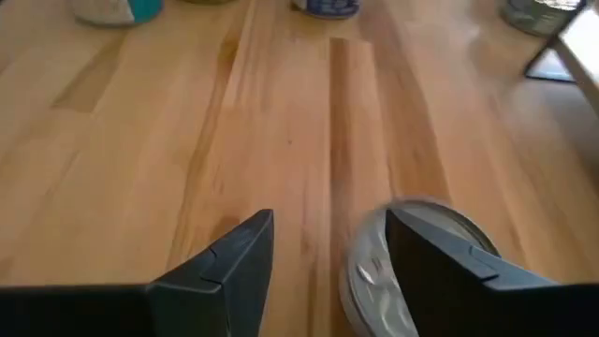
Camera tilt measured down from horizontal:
56 degrees
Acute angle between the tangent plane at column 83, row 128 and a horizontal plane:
0 degrees
